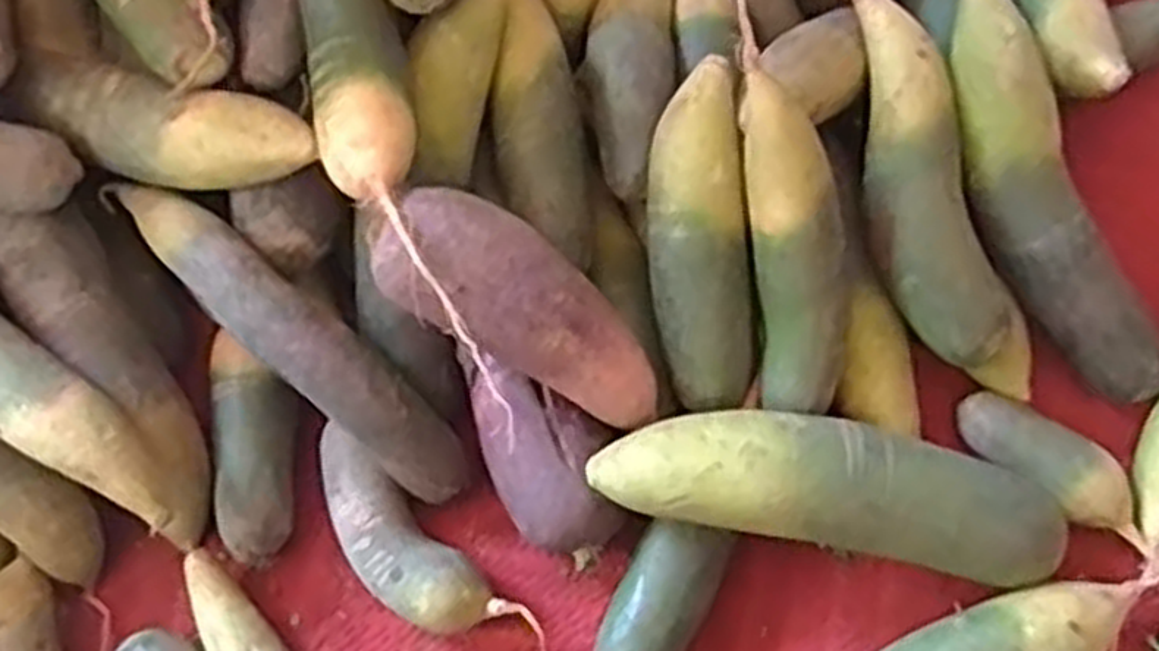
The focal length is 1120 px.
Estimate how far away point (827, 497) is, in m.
0.607
